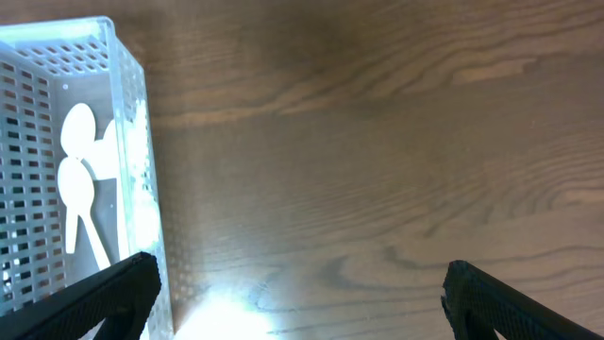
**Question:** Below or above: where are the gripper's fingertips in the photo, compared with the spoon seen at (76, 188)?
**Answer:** below

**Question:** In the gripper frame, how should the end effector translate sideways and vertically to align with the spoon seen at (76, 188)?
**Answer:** left 25.0 cm, down 9.0 cm

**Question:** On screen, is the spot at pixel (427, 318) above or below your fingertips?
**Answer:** below

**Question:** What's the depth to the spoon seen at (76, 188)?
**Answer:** 33.9 cm

